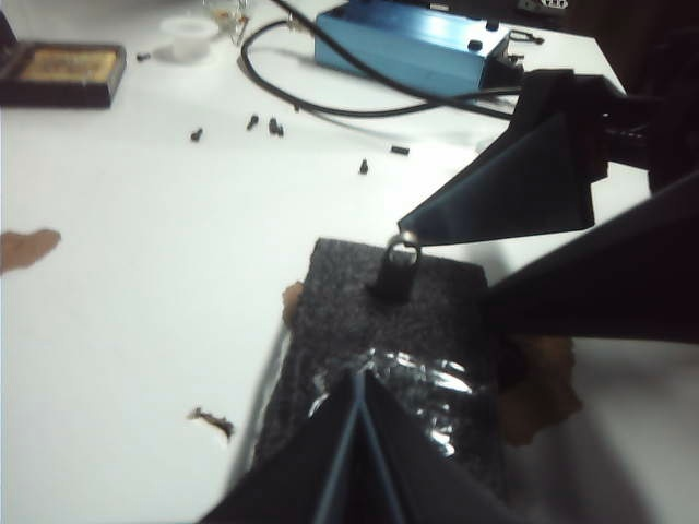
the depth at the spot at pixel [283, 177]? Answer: 27.6 centimeters.
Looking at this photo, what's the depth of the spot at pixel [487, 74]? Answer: 38.2 centimeters.
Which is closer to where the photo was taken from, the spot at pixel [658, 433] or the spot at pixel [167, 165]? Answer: The spot at pixel [658, 433].
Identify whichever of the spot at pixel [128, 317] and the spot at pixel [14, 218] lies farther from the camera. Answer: The spot at pixel [14, 218].
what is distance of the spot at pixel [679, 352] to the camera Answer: 21.1 centimeters.
